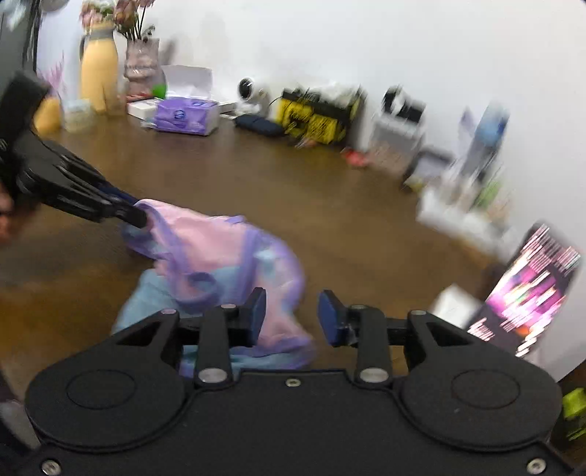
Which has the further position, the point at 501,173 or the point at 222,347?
the point at 501,173

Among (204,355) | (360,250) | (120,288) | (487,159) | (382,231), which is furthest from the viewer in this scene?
(487,159)

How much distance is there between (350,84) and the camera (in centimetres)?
56.5

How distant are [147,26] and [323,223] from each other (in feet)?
3.448

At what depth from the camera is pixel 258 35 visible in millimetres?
597

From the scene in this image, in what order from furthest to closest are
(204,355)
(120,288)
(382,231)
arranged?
(382,231), (120,288), (204,355)

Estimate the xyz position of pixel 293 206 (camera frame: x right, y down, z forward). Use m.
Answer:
(-0.002, -0.030, 0.331)

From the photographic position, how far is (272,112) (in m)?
0.665

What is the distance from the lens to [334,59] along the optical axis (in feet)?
1.818

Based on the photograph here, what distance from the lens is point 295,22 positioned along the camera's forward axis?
1.773 feet

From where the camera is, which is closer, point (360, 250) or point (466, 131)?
point (360, 250)

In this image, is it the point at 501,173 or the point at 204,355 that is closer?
the point at 204,355

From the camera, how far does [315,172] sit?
0.425 meters

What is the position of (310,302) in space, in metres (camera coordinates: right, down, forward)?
(0.012, 0.058, 0.215)

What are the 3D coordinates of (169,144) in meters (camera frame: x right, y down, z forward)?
(-0.225, -0.156, 0.436)

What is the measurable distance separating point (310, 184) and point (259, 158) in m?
0.107

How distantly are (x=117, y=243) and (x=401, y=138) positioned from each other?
520mm

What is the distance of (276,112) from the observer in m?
0.658

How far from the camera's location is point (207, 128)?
498 mm

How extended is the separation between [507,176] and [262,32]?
71.3cm

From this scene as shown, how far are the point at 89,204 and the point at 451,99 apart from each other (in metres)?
0.654

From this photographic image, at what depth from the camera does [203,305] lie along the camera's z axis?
161 millimetres

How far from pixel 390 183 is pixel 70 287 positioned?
0.469 meters
